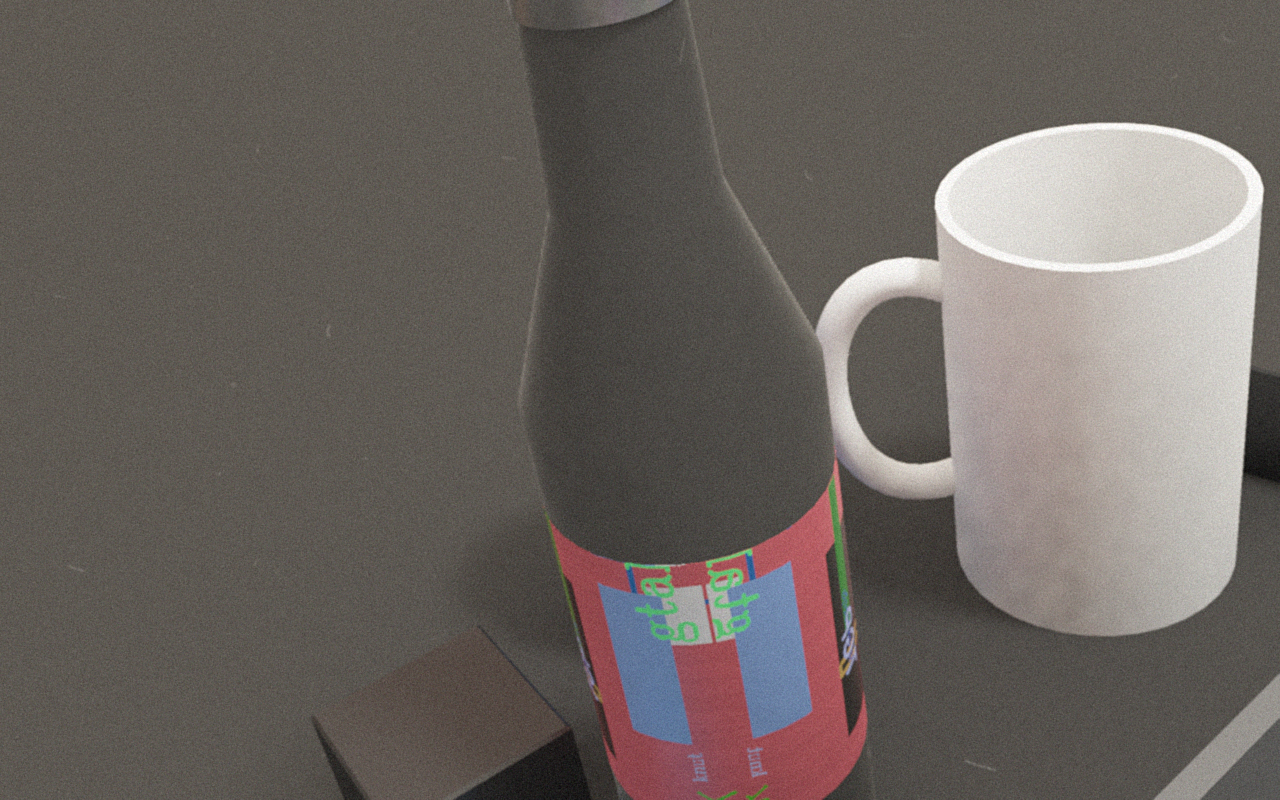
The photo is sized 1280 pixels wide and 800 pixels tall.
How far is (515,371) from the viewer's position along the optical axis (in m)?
0.563

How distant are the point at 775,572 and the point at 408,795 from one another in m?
0.107

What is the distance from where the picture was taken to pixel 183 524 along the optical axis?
1.694 feet

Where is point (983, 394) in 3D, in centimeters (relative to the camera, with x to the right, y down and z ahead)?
(8.7, -0.1, 37.8)

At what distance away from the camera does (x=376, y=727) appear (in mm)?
352

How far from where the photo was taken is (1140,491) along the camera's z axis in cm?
37.3

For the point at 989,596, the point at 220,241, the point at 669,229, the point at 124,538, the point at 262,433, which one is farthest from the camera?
the point at 220,241

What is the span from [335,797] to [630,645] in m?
0.145

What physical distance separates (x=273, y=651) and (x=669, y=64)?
27.4 centimetres

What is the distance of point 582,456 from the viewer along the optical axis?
26.9 centimetres

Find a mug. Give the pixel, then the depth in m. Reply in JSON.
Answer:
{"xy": [1082, 371], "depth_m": 0.355}

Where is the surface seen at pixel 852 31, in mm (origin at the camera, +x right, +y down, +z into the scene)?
(112, -194, 785)

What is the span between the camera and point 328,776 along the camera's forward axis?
1.334 ft

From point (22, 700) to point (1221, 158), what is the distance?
376 mm

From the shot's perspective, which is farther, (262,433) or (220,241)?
(220,241)

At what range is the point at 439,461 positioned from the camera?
522 mm

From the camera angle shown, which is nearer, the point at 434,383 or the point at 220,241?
the point at 434,383

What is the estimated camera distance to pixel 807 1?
833mm
